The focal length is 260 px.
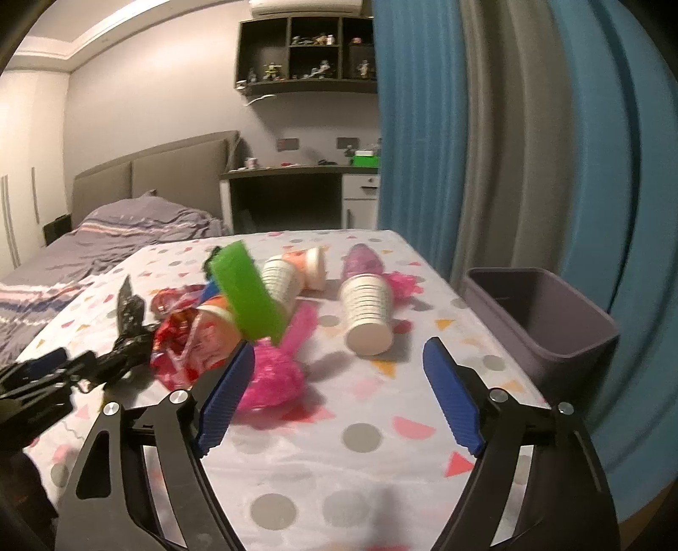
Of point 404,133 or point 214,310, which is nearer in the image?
point 214,310

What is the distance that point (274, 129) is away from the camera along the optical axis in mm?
1749

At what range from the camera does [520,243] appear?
1.475 feet

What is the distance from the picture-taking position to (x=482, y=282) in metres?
0.407

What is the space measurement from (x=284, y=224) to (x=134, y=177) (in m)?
1.364

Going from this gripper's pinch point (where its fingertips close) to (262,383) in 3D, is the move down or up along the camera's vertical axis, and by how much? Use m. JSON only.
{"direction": "down", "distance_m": 0.049}

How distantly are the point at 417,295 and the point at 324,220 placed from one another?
4.365ft

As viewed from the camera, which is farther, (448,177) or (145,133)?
(145,133)

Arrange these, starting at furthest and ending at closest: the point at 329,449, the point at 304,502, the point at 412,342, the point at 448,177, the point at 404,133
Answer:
the point at 404,133, the point at 448,177, the point at 412,342, the point at 329,449, the point at 304,502

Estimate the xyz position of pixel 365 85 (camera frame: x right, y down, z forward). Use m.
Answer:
(0.203, -1.358, 1.489)

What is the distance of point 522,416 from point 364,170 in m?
1.507

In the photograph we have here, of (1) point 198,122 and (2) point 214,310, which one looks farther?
(1) point 198,122

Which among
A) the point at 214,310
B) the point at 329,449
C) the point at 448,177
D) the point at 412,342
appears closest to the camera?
the point at 329,449

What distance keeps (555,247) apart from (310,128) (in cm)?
187.4

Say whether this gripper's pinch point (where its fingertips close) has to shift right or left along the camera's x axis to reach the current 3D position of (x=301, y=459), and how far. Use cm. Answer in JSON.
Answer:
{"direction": "left", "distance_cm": 2.9}

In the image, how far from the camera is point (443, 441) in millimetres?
179

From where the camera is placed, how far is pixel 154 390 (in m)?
0.212

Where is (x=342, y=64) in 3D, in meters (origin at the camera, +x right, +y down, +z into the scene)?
(0.040, -1.461, 1.358)

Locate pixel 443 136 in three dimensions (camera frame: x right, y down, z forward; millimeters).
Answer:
(304, -401, 625)

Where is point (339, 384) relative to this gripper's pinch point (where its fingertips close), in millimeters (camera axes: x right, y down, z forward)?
(1, 69, 118)

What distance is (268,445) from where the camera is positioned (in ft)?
0.589

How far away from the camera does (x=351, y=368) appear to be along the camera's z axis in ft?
0.878

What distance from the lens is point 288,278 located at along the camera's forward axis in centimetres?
34.2

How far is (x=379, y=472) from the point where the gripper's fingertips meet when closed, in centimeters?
12.0

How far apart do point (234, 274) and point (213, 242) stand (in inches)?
19.65

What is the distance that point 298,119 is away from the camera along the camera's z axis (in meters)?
1.734

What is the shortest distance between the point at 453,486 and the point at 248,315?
0.243 meters
